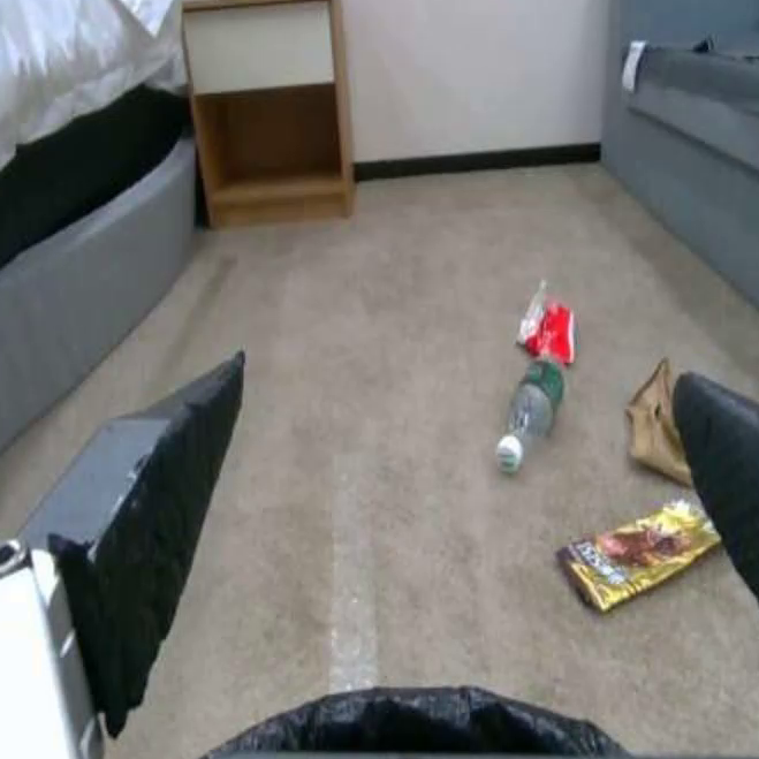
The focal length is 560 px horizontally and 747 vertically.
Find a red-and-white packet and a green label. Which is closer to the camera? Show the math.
Red-and-white packet: pixel (547, 331), depth ≈ 97.6 cm
Green label: pixel (543, 371), depth ≈ 78.3 cm
Depths: 78.3 < 97.6
Closer: green label
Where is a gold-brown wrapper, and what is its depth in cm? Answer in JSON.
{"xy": [612, 567], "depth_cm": 59.6}
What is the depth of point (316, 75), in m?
1.45
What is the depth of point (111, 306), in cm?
103.7
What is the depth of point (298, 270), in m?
1.30
